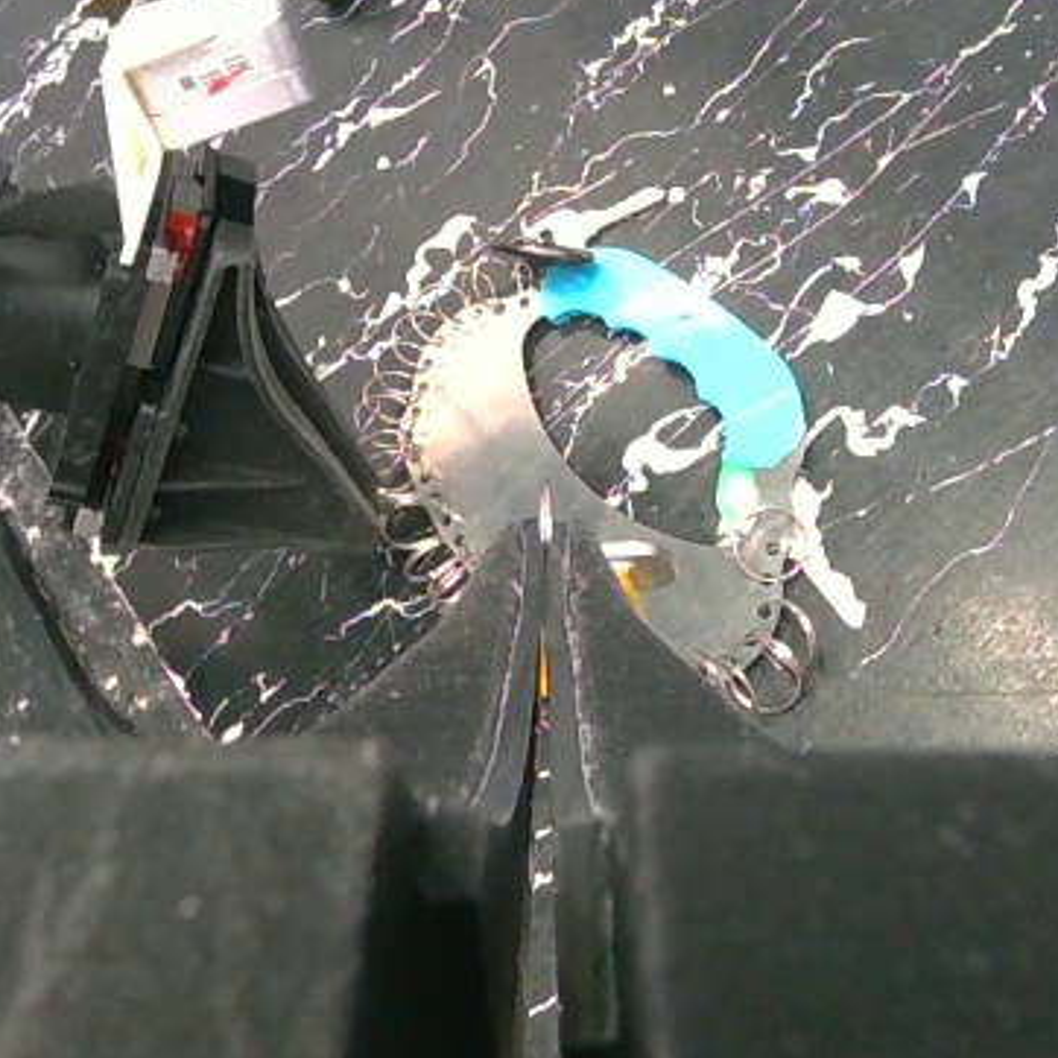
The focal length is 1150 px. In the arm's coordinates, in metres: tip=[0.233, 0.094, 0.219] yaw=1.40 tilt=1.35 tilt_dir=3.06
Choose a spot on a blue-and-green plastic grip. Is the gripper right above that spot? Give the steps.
Blue-and-green plastic grip: at (697, 346)
Spot straight below the gripper: (834, 777)
Gap right in the image ~ -0.029 m
Gap up in the image ~ 0.139 m
Image right, in the arm's axes = (cos(yaw), sin(yaw)) = (cos(1.40), sin(1.40)) = (0.170, 0.985)
Image up, in the arm's axes = (-sin(yaw), cos(yaw)) = (-0.985, 0.170)
Move = gap right * image right + gap up * image up = -0.029 * (0.170, 0.985) + 0.139 * (-0.985, 0.170) = (-0.142, -0.005) m
Goal = tip + move = (0.233, 0.094) + (-0.142, -0.005) = (0.091, 0.089) m
Distance to move = sqrt((-0.142)**2 + (-0.005)**2) = 0.142 m
Lined up (within 0.02 m)? 0.142 >= 0.02, so no
